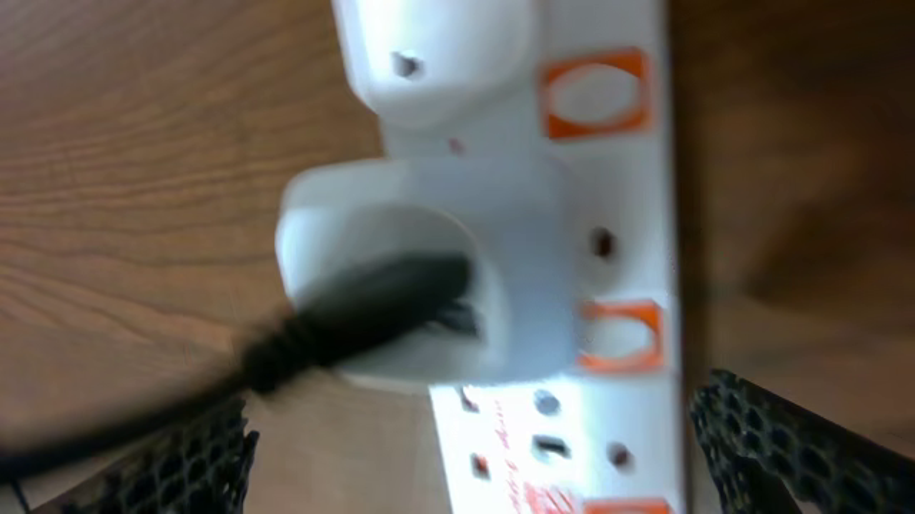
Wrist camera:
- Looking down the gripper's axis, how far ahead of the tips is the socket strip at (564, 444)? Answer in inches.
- 0.7 in
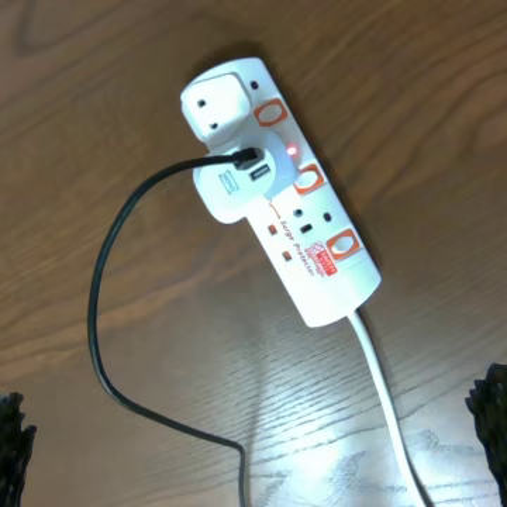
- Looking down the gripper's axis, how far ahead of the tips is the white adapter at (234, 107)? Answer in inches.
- 10.6 in
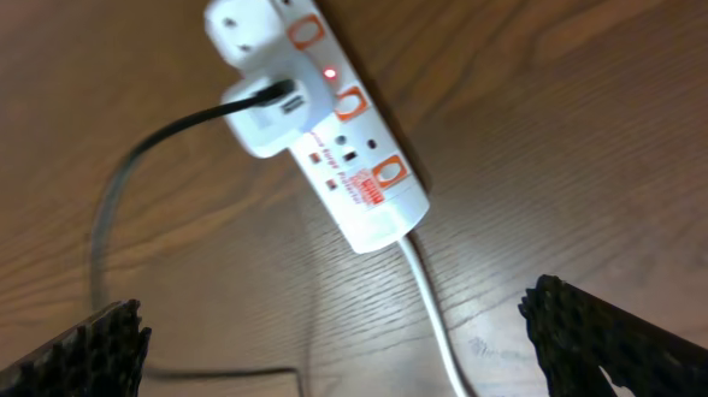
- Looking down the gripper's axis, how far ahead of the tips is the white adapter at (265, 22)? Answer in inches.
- 7.7 in
